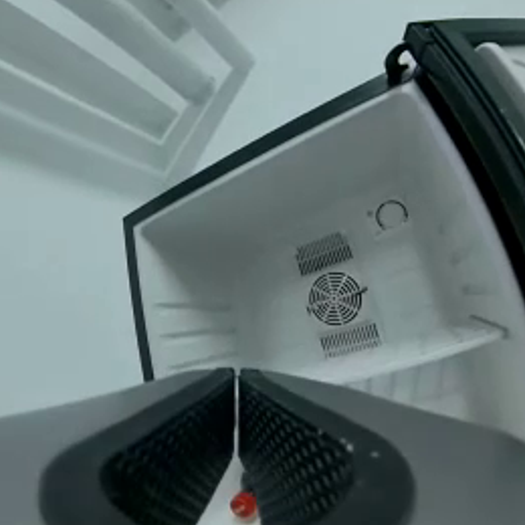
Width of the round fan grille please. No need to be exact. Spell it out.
Eighty-two millimetres.
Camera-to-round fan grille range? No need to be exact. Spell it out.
Four hundred forty-four millimetres.
